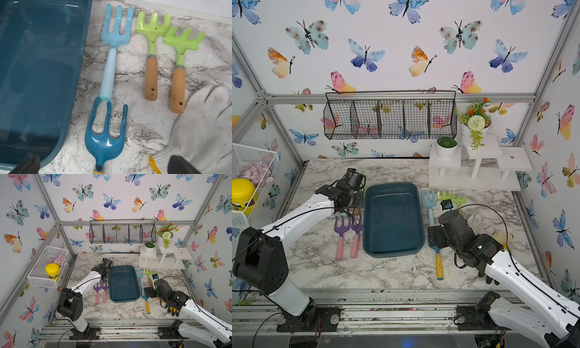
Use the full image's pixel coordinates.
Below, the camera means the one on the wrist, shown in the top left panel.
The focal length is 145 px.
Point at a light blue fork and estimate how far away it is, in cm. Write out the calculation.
Pixel: (112, 49)
Edges: (106, 100), (120, 5)
Apparent size = √((120 - 106)² + (100 - 5)²) = 96 px
Physical size ≈ 20.4 cm
Depth = focal length × physical size / apparent size = 145 × 20.4 / 96 = 30.8 cm
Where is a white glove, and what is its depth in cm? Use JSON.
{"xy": [211, 125], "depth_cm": 25.5}
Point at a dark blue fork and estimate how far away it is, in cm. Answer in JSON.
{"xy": [102, 145], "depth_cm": 25.0}
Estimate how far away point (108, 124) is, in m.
0.267
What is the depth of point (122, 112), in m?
0.261
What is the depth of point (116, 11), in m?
0.357
